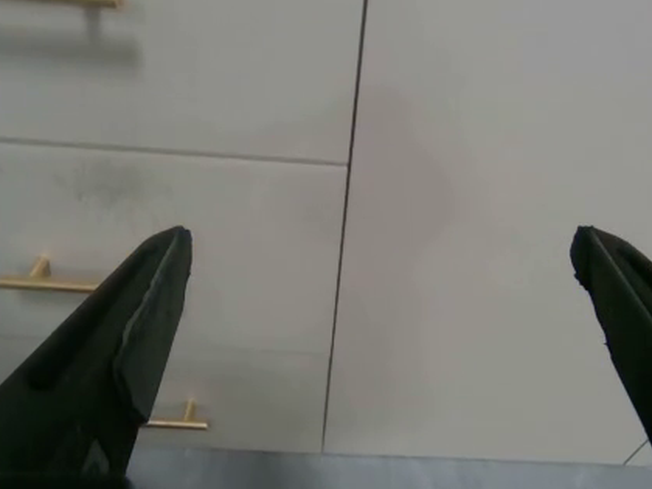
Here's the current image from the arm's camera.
Between the surface at (464, 483) and the surface at (129, 83), the object deeper in the scene is the surface at (464, 483).
